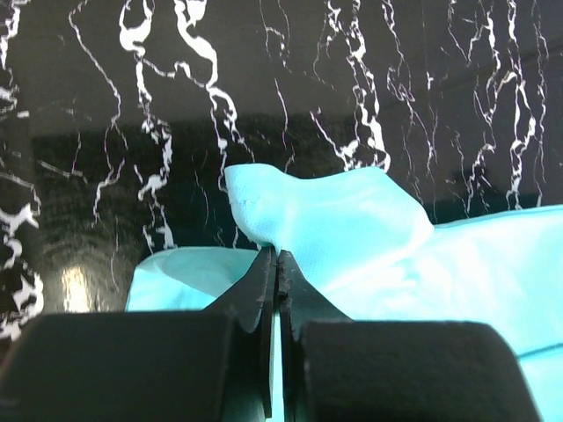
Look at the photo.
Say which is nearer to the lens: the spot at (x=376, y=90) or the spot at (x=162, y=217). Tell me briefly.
The spot at (x=162, y=217) is nearer the lens.
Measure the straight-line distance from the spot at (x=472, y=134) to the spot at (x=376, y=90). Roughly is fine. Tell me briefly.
It comes to 13 centimetres.
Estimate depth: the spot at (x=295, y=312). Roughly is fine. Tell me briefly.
I'd estimate 8 centimetres.
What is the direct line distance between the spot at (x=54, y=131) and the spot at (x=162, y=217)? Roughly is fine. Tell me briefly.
Around 9 centimetres.
